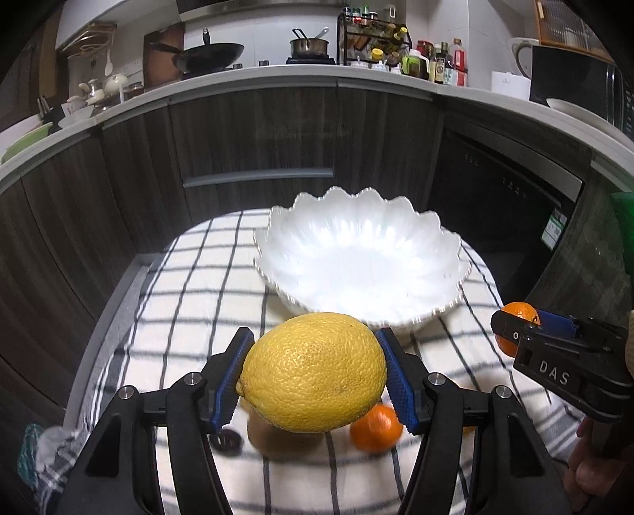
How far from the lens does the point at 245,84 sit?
1.971ft

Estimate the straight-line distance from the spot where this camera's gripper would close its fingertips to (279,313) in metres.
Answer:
0.17

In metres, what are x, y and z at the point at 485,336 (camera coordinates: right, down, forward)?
(0.228, 0.090, 0.258)

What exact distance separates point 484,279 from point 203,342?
0.43 m

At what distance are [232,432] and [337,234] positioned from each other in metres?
0.33

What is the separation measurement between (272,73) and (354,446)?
886mm

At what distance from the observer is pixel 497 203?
0.51 meters

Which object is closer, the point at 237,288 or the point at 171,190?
the point at 237,288

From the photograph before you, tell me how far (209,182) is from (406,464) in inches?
38.05

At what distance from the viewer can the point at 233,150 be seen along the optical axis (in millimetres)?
760

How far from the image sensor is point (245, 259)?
37.3 cm

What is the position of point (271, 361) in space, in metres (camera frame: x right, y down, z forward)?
(-0.014, 0.031, 0.077)

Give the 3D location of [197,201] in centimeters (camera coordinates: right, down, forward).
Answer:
(-46.8, -27.4, 86.8)

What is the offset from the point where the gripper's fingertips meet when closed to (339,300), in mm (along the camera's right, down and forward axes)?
(32, 5, 174)

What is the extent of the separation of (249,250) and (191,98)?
66.8 cm

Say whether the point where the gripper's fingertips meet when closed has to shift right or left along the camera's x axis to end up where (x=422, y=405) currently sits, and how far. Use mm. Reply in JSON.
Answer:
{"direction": "right", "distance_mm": 34}

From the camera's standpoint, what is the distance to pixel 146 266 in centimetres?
105.8

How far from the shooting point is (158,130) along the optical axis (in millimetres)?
647

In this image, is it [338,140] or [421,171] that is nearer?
[338,140]

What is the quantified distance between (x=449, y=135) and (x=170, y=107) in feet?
3.24

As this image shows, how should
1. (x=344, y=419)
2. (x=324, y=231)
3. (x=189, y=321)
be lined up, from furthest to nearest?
(x=324, y=231) > (x=189, y=321) > (x=344, y=419)

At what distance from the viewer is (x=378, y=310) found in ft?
0.95

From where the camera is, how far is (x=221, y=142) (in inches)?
28.86

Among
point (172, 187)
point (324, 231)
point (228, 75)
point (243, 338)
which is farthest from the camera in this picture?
point (172, 187)

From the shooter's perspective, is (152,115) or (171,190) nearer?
(152,115)

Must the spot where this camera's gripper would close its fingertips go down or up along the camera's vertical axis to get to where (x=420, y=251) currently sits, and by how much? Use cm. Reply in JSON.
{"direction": "up", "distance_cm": 6.3}

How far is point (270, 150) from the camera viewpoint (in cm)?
77.7
